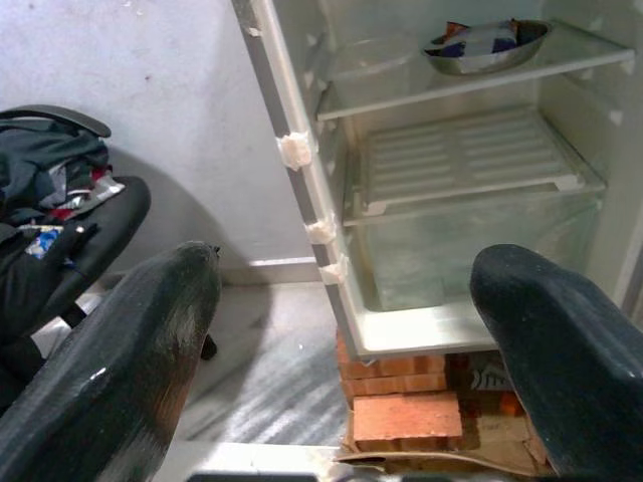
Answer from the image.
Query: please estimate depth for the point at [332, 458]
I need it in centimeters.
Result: 86cm
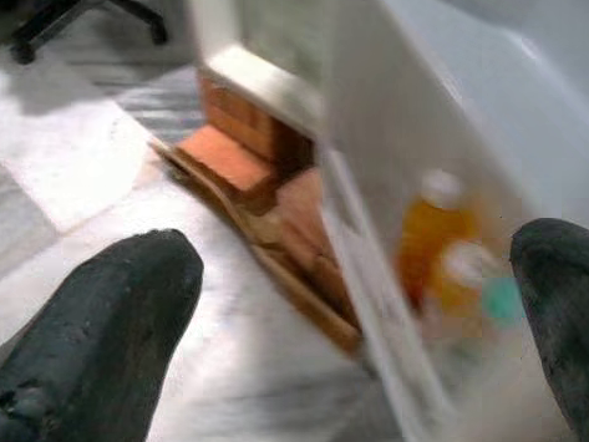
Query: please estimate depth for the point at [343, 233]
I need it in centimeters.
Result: 64cm
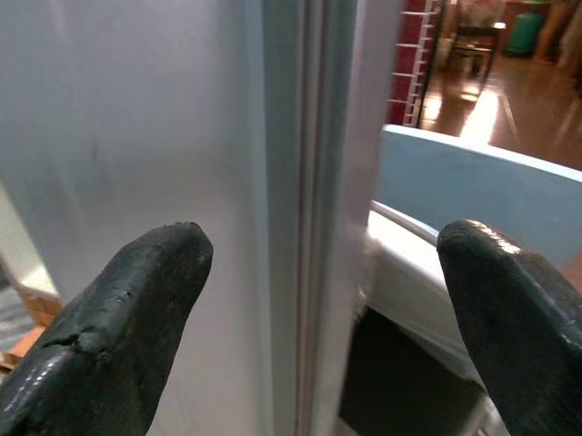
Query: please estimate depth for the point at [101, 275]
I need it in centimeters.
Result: 7cm
